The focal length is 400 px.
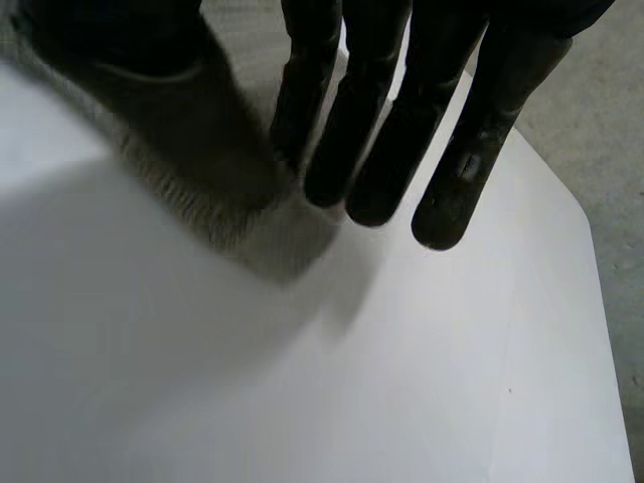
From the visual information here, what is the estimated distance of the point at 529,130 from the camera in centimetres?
57.6
